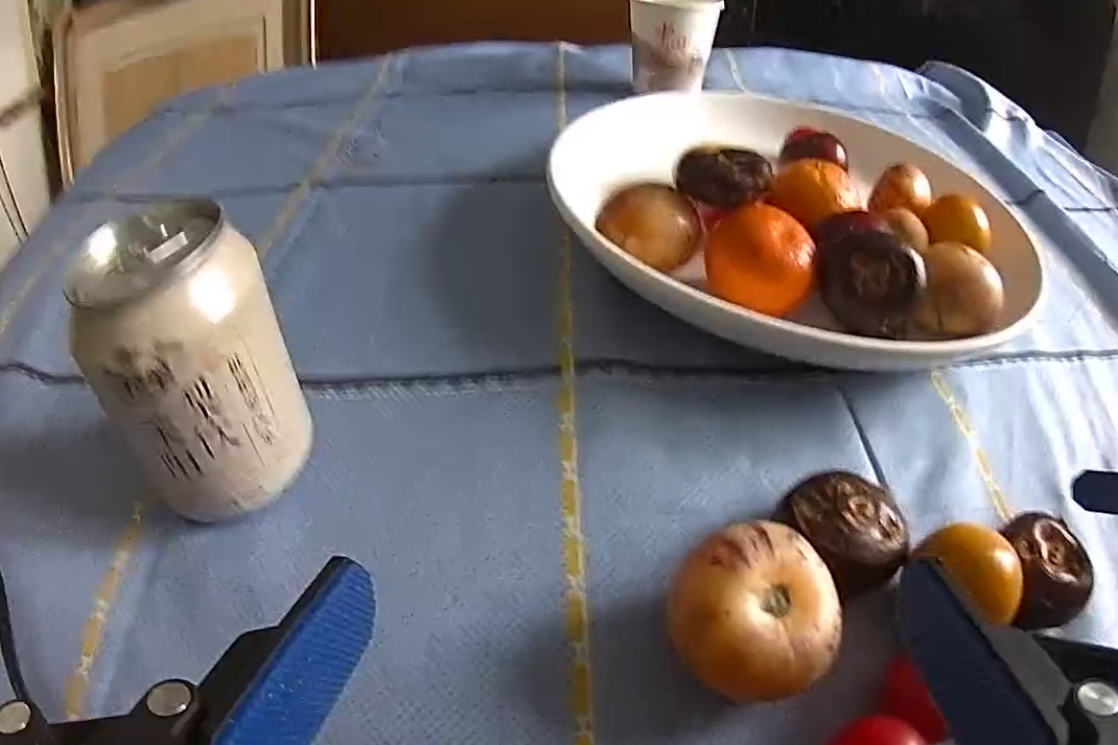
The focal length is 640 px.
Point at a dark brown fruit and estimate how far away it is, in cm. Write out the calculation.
Location: (721, 176)
Endpoints: (676, 170), (770, 185)
Span in pixels = √((770 - 676)² + (185 - 170)²) = 95 px
Real span ≈ 3.9 cm
Distance from the camera = focal length × real span / span in pixels = 640 × 3.9 / 95 = 26.3 cm
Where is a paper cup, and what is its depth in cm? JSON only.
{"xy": [674, 24], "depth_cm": 41.5}
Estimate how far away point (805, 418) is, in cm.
23.3
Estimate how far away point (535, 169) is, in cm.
36.2
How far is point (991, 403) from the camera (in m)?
0.249
